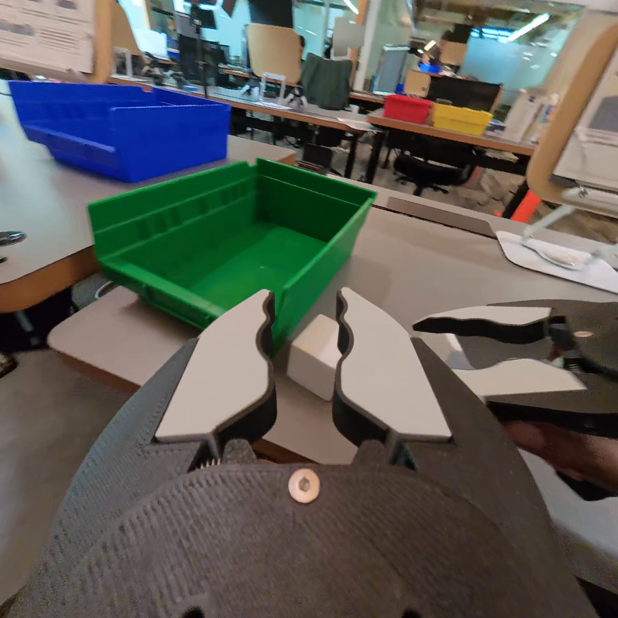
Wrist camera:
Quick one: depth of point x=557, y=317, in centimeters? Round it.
17 centimeters
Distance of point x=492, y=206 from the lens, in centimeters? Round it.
319 centimeters
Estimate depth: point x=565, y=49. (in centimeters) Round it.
469 centimeters
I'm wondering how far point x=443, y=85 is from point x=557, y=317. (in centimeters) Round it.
273 centimeters
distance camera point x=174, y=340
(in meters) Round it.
0.26 meters
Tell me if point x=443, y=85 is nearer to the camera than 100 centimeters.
no
